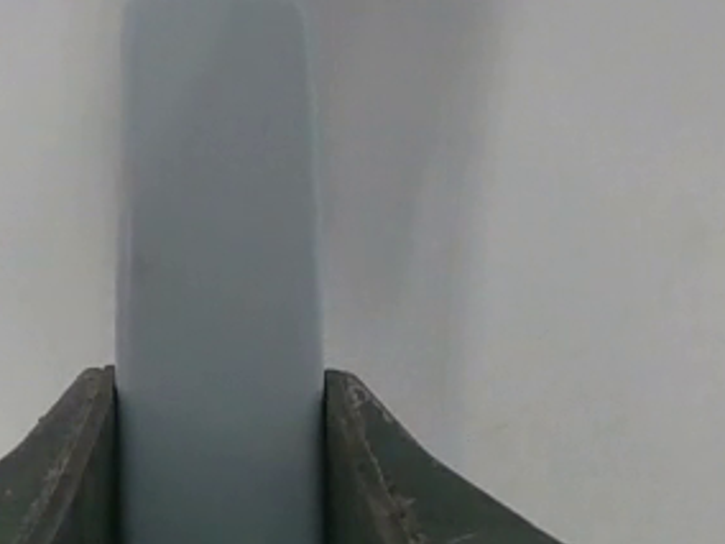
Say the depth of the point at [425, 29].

about 205 mm

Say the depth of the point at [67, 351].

about 232 mm

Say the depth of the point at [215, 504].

about 125 mm

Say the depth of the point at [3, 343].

about 237 mm

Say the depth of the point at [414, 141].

about 207 mm

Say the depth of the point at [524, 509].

about 206 mm

